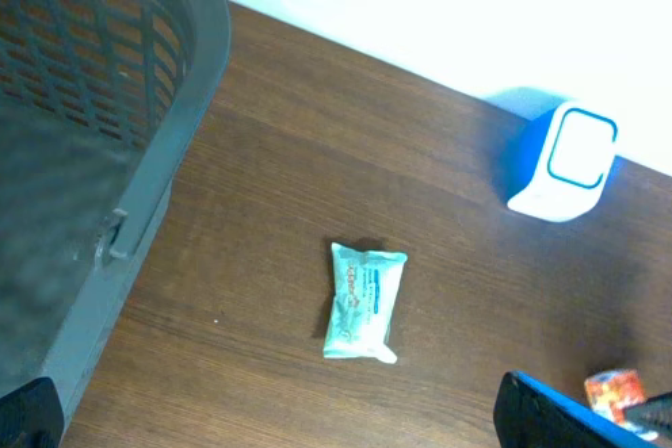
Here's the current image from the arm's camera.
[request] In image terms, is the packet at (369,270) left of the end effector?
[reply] No
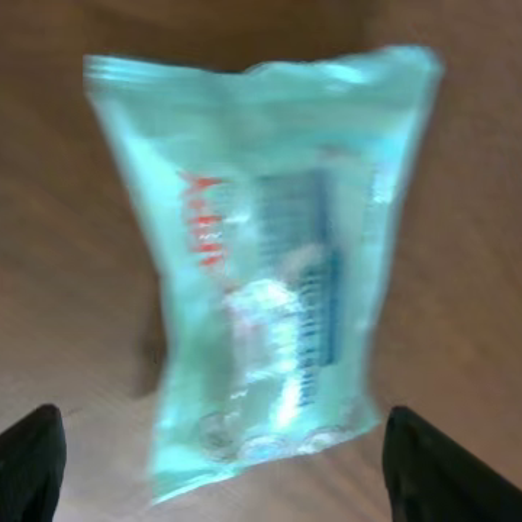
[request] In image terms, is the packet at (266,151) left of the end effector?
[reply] No
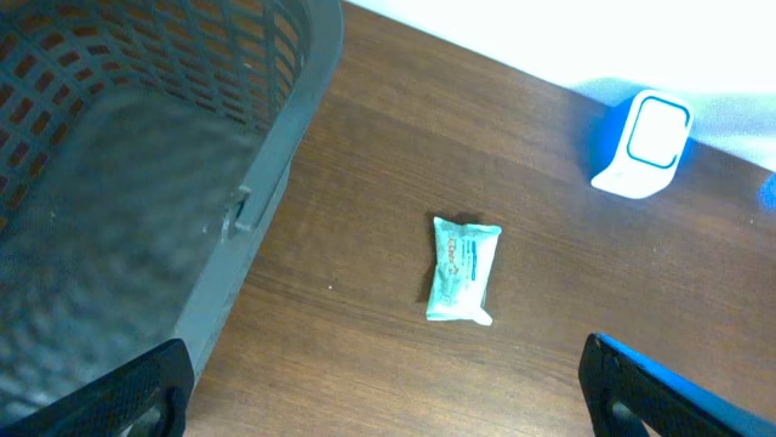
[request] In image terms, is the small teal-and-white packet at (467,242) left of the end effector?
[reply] No
